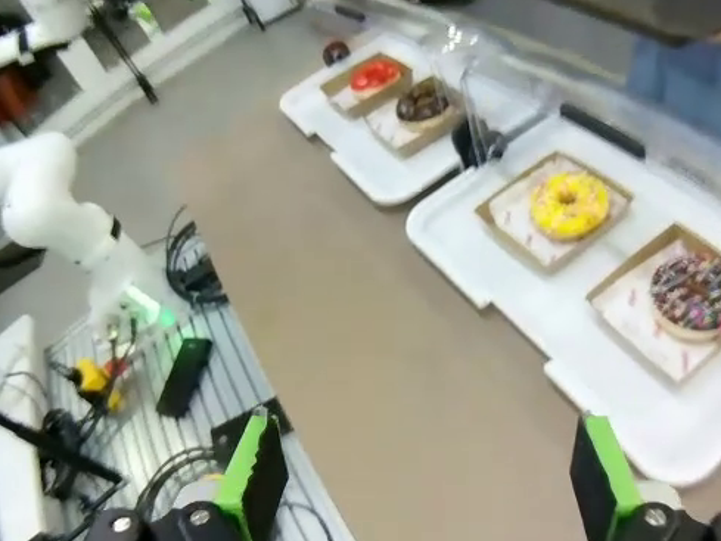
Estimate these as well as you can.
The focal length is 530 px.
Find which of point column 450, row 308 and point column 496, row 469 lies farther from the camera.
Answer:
point column 450, row 308
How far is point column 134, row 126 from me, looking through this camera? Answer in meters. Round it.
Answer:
3.54
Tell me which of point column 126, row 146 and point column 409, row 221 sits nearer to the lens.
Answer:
point column 409, row 221
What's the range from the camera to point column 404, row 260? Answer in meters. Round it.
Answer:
0.66
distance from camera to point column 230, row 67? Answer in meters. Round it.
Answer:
3.48
